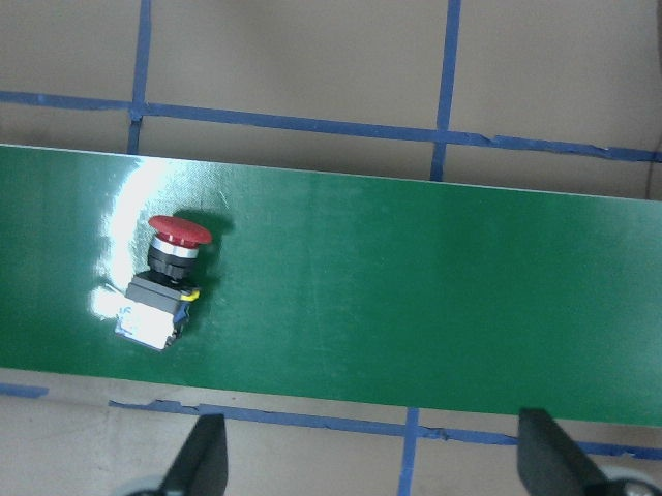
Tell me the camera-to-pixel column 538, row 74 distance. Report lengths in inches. approx. 14.8 in
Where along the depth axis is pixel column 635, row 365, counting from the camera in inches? approx. 12.5 in
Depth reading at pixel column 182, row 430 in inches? approx. 15.6 in
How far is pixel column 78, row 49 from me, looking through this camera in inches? approx. 15.0 in
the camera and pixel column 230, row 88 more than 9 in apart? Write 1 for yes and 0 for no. 1
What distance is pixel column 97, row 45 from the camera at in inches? approx. 15.0 in
